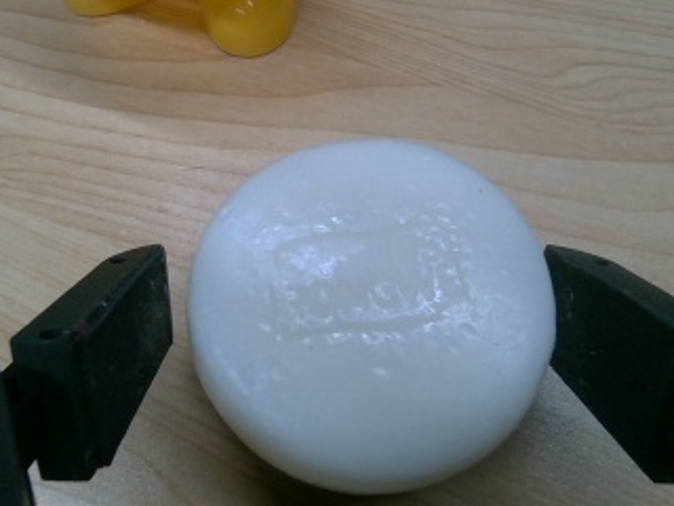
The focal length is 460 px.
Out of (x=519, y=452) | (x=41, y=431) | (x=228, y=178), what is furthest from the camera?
(x=228, y=178)

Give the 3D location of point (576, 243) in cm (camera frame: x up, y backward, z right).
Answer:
(0.2, -12.2, 6.2)

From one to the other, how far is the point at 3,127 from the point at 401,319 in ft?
0.464

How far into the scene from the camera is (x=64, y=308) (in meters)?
0.065

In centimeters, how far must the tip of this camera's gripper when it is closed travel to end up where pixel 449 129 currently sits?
6.0

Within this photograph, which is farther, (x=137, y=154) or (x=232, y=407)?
(x=137, y=154)

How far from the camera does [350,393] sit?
67mm

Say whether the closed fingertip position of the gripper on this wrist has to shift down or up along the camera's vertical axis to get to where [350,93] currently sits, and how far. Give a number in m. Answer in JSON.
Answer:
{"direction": "up", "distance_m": 0.058}

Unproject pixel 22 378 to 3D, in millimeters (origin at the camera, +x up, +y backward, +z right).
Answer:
(-17, -58, -42)

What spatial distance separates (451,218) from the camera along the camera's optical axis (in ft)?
0.258

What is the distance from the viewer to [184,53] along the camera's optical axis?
151mm

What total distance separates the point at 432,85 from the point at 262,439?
0.392 ft

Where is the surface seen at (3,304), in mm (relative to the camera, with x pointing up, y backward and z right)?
(-13, -110, -84)

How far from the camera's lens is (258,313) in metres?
0.074

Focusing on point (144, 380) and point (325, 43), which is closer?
point (144, 380)

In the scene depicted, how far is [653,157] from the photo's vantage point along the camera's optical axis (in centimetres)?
13.5

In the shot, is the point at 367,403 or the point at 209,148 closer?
the point at 367,403

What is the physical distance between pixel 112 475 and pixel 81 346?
0.162 feet

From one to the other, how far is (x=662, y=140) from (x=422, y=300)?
0.116 meters

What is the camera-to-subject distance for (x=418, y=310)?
0.066m

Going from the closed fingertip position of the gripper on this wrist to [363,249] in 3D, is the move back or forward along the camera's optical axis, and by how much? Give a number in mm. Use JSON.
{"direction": "back", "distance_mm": 43}

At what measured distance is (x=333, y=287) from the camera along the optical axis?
0.220ft

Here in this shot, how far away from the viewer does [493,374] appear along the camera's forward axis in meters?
0.067

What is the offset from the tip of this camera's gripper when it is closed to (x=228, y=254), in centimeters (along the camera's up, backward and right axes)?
(0.8, 3.4, -2.2)

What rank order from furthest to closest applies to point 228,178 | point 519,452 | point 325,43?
1. point 325,43
2. point 228,178
3. point 519,452

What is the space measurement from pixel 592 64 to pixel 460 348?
0.133 meters

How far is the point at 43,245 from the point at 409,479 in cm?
10.8
